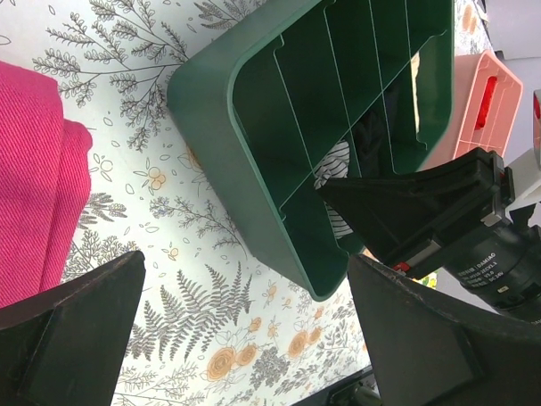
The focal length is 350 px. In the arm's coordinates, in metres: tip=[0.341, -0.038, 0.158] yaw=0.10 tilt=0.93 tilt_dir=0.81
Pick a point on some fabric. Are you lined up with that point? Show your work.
Fabric: at (28, 153)
Spot straight below the gripper: (105, 197)
Offset right in the image ≈ -0.052 m
Offset up in the image ≈ 0.040 m
Image right, in the arm's axes = (cos(yaw), sin(yaw)) = (cos(0.10), sin(0.10)) = (0.995, 0.100)
Image up, in the arm's axes = (-sin(yaw), cos(yaw)) = (-0.100, 0.995)
Move = offset right × image right + offset up × image up = -0.052 × (0.995, 0.100) + 0.040 × (-0.100, 0.995) = (-0.056, 0.035) m
Target = tip + move = (0.341, -0.038) + (-0.056, 0.035) = (0.285, -0.003) m
Length of the move = √((-0.056)² + 0.035²) = 0.066 m
Lined up (within 0.02 m)? 0.066 ≥ 0.02, so no
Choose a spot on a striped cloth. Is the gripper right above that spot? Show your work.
Striped cloth: at (333, 165)
Spot straight below the gripper: (105, 197)
Offset right in the image ≈ 0.179 m
Offset up in the image ≈ 0.008 m
Image right, in the arm's axes = (cos(yaw), sin(yaw)) = (cos(0.10), sin(0.10)) = (0.995, 0.100)
Image up, in the arm's axes = (-sin(yaw), cos(yaw)) = (-0.100, 0.995)
Move = offset right × image right + offset up × image up = 0.179 × (0.995, 0.100) + 0.008 × (-0.100, 0.995) = (0.177, 0.026) m
Target = tip + move = (0.341, -0.038) + (0.177, 0.026) = (0.518, -0.012) m
Length of the move = √(0.177² + 0.026²) = 0.179 m
Lined up (within 0.02 m)? 0.179 ≥ 0.02, so no
